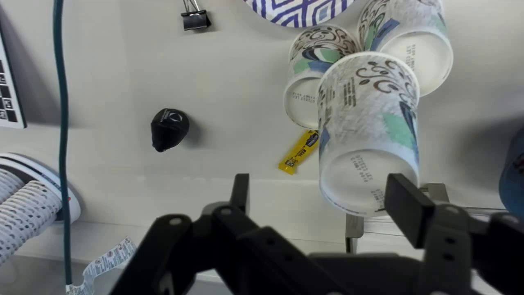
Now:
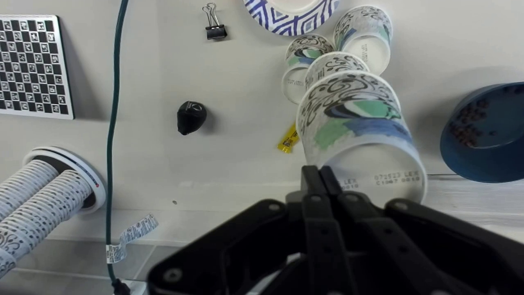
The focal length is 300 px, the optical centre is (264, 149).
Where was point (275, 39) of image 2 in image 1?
[276, 31]
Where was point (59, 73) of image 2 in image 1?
[1, 71]
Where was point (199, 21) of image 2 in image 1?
[175, 5]
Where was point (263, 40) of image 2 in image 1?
[259, 32]
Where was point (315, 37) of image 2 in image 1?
[332, 30]
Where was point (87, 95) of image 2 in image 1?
[44, 97]
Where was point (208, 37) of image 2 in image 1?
[186, 27]
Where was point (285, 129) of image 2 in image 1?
[287, 147]
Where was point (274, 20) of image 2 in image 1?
[274, 5]
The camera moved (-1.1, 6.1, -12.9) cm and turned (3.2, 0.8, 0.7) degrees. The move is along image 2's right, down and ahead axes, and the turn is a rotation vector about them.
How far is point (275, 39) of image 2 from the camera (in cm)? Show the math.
In image 1: (276, 31)
Lens distortion: small
Corrected for the turn = (276, 31) rotated by (-3.2, -0.8, -0.7) degrees = (270, 50)
Shift in y = 50 - 39 = 11 px
Pixels from centre = 50 - 149 = -99 px
Depth = (focal length * move down - pixels from centre * move ahead) / shift = (300 * 6.1 - (-99) * (-12.9)) / 11 = (1830 - 1277.1) / 11 = 552.9 / 11 = 50.3 cm
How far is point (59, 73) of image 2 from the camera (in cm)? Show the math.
In image 1: (1, 71)
Lens distortion: small
Corrected for the turn = (1, 71) rotated by (-3.2, -0.8, -0.7) degrees = (-4, 91)
Shift in x = -4 - 59 = -63 px
Pixels from centre = -4 - 264 = -268 px
Depth = (focal length * move right - pixels from centre * move ahead) / shift = (300 * (-1.1) - (-268) * (-12.9)) / (-63) = (-330 - 3457.2) / (-63) = -3787.2 / (-63) = 60.1 cm
